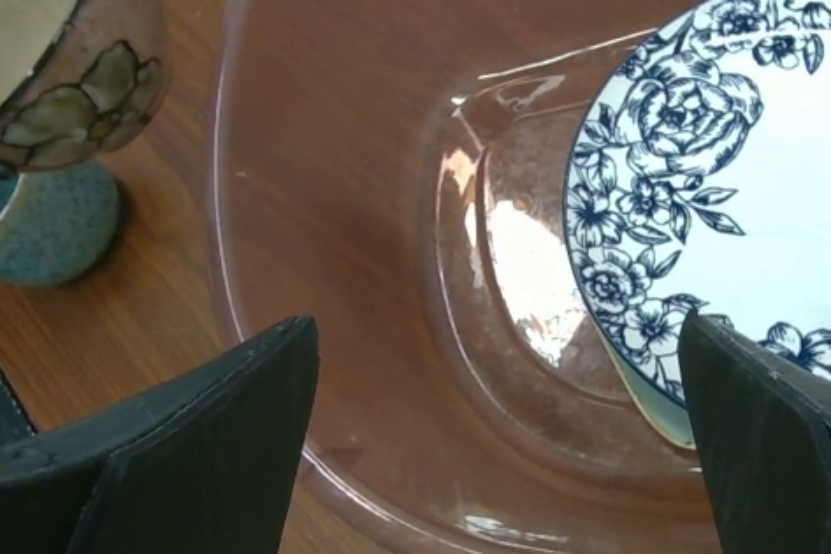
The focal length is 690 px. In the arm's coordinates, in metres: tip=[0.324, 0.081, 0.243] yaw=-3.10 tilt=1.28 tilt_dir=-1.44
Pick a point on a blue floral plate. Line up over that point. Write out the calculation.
Blue floral plate: at (810, 166)
Spot straight below the gripper: (635, 443)
Gap right in the image ≈ 0.093 m
Gap up in the image ≈ 0.105 m
Image right, in the arm's axes = (cos(yaw), sin(yaw)) = (cos(-3.10), sin(-3.10)) = (-0.999, -0.042)
Image up, in the arm's axes = (-sin(yaw), cos(yaw)) = (0.042, -0.999)
Move = gap right * image right + gap up * image up = 0.093 * (-0.999, -0.042) + 0.105 * (0.042, -0.999) = (-0.088, -0.109) m
Target = tip + move = (0.324, 0.081) + (-0.088, -0.109) = (0.236, -0.028) m
Distance to move = sqrt((-0.088)^2 + (-0.109)^2) = 0.140 m
Already lined up (within 0.02 m)? 0.140 >= 0.02, so no
